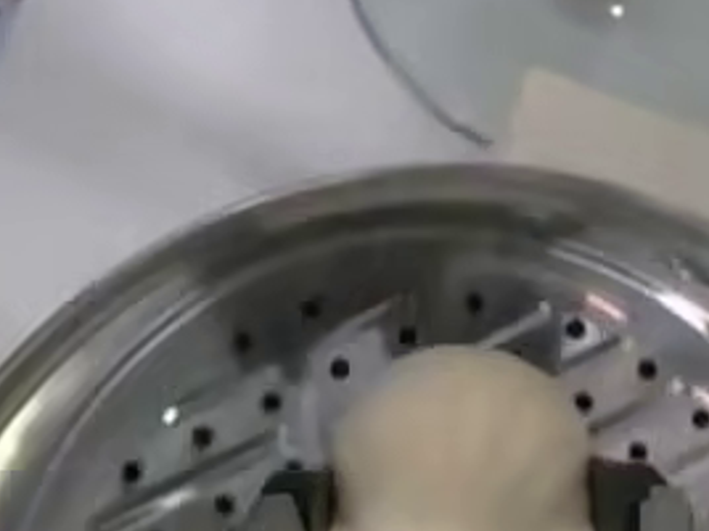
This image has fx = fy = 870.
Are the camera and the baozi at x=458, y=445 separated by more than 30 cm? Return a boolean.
False
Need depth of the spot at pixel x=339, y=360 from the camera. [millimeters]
About 293 mm
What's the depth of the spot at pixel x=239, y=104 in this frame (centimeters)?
About 46 cm
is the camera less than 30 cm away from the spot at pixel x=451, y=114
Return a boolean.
False
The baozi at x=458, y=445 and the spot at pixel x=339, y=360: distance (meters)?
About 0.08 m
